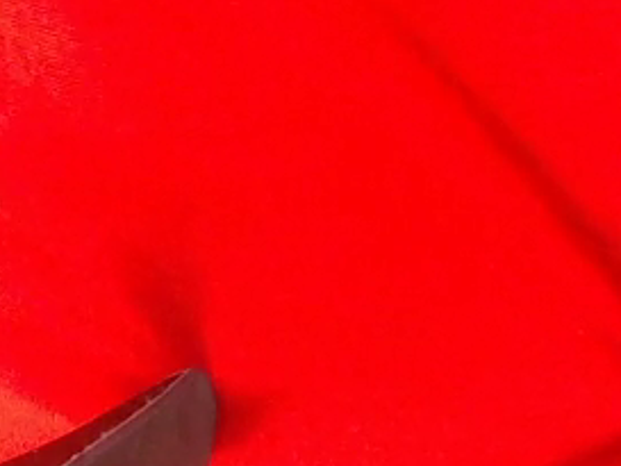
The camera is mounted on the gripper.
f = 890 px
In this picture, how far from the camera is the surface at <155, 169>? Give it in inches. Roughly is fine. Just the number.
5
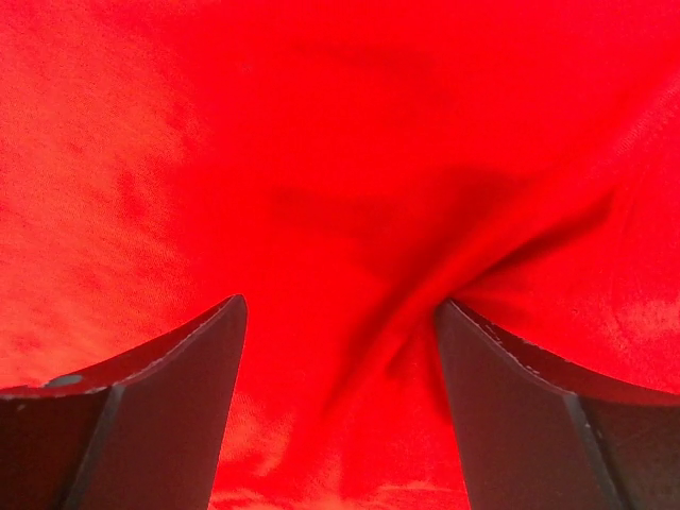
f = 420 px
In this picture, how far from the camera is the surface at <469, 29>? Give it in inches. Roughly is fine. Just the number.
5
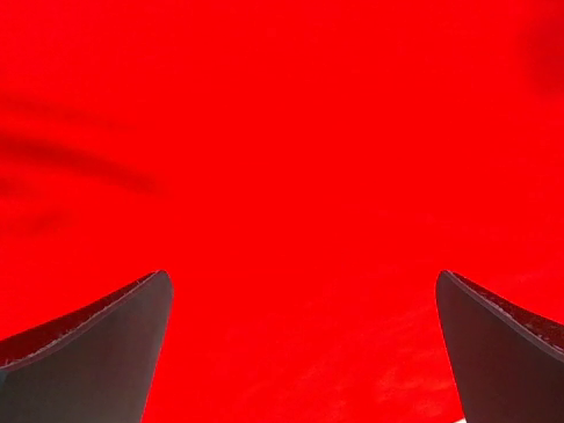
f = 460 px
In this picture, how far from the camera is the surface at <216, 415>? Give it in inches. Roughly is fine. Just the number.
10
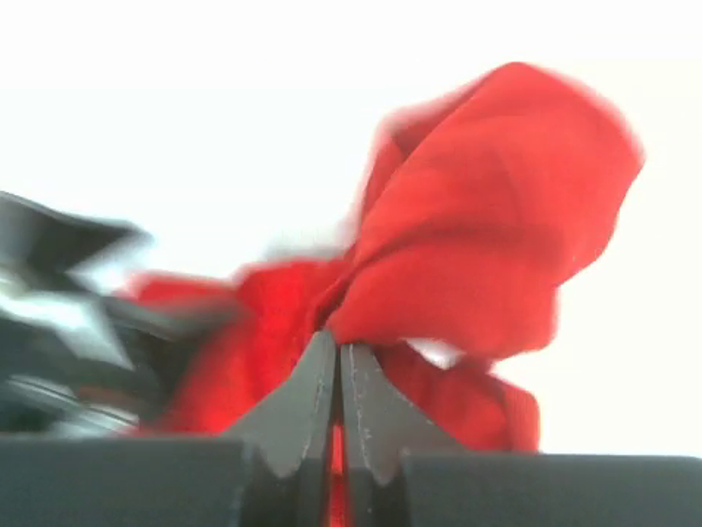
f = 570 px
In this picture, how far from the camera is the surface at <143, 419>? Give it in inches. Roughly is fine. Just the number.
10
